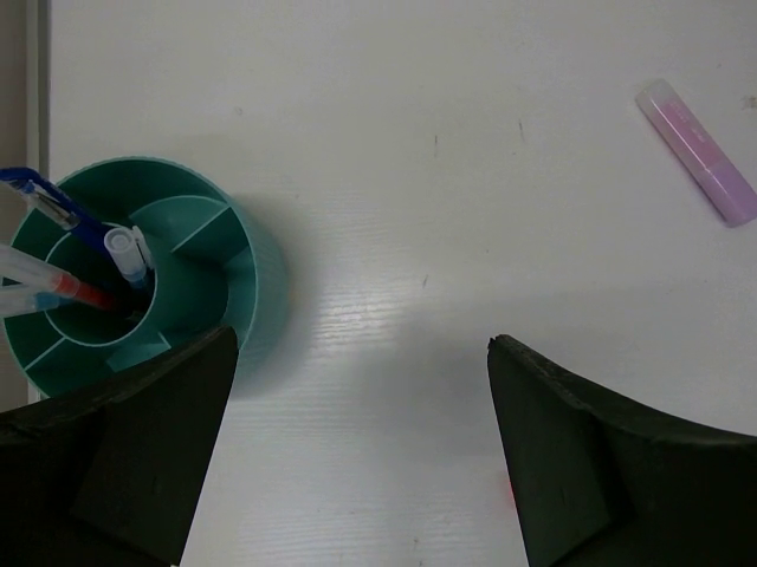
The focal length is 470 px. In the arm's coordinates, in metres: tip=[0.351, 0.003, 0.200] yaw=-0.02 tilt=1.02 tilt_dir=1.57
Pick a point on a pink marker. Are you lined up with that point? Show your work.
Pink marker: at (718, 177)
Where the gripper would land if lowered vertically: (382, 345)
Error right in the picture ≈ 0.237 m
Error up in the picture ≈ 0.118 m
Picture right, in the arm's axes = (cos(yaw), sin(yaw)) = (cos(-0.02), sin(-0.02)) = (1.000, -0.020)
Picture up, in the arm's axes = (-sin(yaw), cos(yaw)) = (0.020, 1.000)
Move = error right * picture right + error up * picture up = 0.237 * (1.000, -0.020) + 0.118 * (0.020, 1.000) = (0.239, 0.113) m
Target = tip + move = (0.351, 0.003) + (0.239, 0.113) = (0.590, 0.116) m
Distance to move = sqrt(0.239^2 + 0.113^2) = 0.264 m
Lined up (within 0.02 m)? 0.264 >= 0.02, so no
